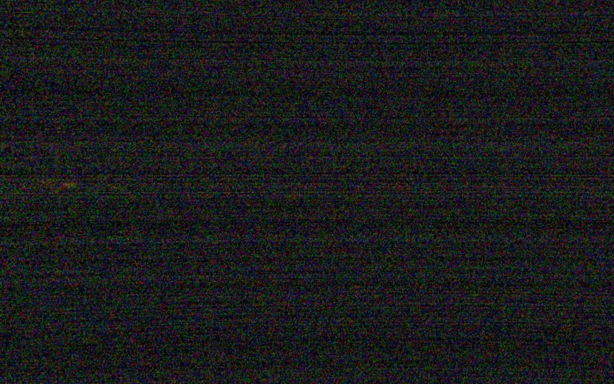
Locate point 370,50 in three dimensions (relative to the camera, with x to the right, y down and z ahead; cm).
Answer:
(234, -499, 2241)

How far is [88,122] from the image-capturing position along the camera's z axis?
90.3 ft

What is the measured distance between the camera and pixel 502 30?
61.1 ft

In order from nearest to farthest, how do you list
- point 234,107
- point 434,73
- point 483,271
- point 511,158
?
point 483,271 → point 511,158 → point 434,73 → point 234,107

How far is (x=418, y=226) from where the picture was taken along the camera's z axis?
14226mm

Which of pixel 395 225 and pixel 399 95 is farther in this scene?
pixel 399 95

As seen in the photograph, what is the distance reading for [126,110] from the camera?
1114 inches

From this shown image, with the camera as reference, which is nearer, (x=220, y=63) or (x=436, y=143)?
(x=436, y=143)

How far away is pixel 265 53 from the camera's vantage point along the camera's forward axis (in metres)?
25.8

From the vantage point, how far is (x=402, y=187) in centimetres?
1712

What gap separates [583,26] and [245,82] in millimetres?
12909

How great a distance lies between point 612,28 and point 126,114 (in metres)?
20.1

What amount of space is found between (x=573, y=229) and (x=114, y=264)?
27.4ft

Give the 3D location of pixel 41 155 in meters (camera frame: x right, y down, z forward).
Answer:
(-12.51, -1.75, 31.90)

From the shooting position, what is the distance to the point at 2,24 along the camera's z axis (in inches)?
1597

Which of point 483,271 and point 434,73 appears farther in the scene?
point 434,73

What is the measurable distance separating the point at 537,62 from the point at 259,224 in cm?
836

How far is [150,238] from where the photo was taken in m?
12.8

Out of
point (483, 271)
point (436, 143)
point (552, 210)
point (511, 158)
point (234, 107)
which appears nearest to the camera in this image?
point (483, 271)

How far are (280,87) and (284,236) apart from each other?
1102 cm

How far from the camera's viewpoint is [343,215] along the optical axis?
15513 millimetres

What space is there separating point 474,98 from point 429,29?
407cm

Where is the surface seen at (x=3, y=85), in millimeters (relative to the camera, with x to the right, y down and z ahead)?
(-15126, -5225, 33780)
